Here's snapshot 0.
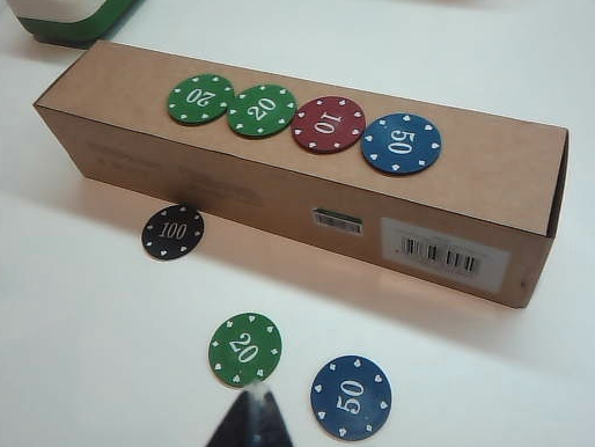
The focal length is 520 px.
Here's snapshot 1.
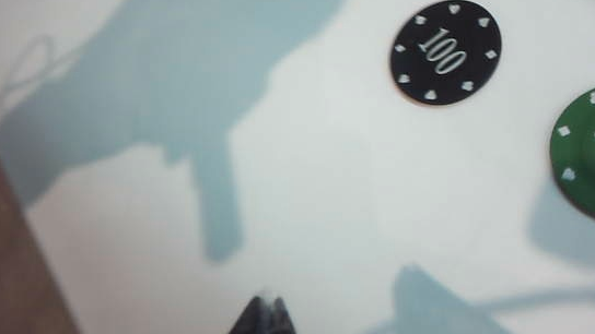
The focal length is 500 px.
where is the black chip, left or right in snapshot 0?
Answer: left
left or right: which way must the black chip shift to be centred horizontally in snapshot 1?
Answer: left
